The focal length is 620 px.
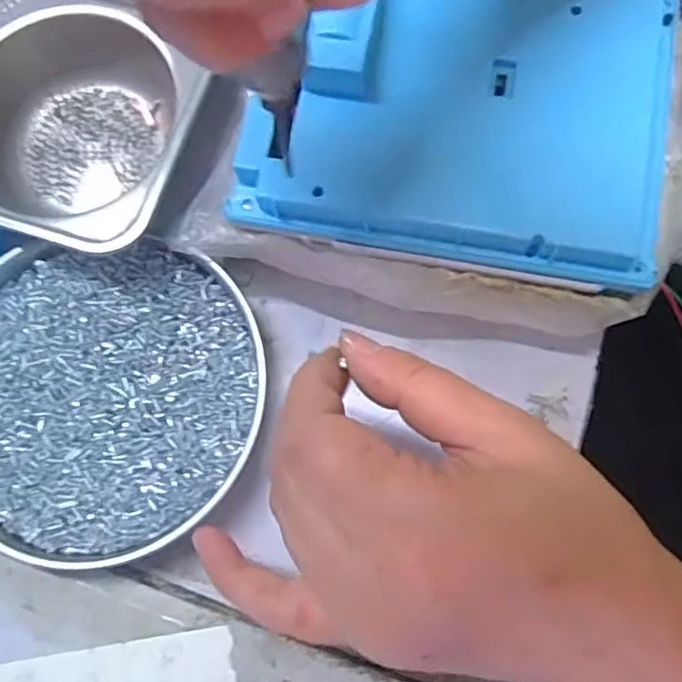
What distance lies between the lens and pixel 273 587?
0.647 feet

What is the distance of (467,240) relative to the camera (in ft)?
0.76

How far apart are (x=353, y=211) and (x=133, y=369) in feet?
0.38

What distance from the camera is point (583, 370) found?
0.27 metres

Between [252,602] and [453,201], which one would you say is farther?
[453,201]

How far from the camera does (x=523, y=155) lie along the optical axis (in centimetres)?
23.7

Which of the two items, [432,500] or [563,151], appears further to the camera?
[563,151]

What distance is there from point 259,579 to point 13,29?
25.9 centimetres

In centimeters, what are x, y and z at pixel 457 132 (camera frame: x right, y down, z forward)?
(4.4, -8.0, 23.9)

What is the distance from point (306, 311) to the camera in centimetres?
28.1

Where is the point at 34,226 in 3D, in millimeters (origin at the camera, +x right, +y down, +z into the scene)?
(-123, -46, 248)

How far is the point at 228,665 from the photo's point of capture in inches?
9.45

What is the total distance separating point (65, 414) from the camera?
0.26 metres

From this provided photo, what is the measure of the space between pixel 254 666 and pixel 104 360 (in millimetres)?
138

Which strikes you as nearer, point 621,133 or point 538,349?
point 621,133

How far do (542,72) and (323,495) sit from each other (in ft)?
0.60

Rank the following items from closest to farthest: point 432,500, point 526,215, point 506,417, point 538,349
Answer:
point 432,500
point 506,417
point 526,215
point 538,349

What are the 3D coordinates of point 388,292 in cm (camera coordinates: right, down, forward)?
(1.9, -1.9, 25.0)

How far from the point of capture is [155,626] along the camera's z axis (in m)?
0.24

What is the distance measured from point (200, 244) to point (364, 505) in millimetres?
144

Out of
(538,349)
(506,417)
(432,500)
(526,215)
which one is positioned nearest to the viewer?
(432,500)

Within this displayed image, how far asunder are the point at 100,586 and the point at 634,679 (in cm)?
19.2

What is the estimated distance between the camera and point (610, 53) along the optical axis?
0.25m
